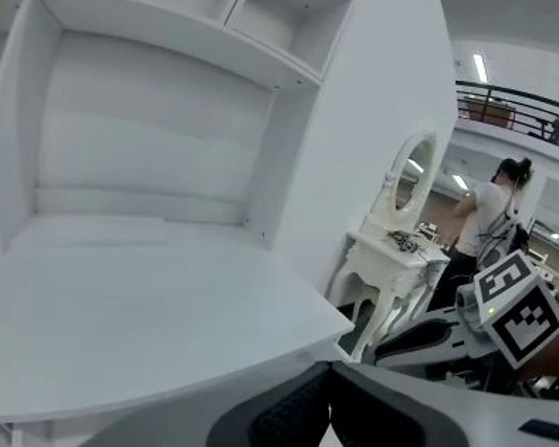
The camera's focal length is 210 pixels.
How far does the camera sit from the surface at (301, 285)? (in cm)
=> 51.5 centimetres from the camera.
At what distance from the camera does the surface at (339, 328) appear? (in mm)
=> Its depth is about 385 millimetres.
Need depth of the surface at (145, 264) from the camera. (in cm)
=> Its depth is about 43.2 centimetres.
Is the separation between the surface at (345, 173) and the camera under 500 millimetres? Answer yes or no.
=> No
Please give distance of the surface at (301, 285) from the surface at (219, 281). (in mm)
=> Estimated: 197 millimetres.
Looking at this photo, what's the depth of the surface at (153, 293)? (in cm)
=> About 36.0 centimetres.
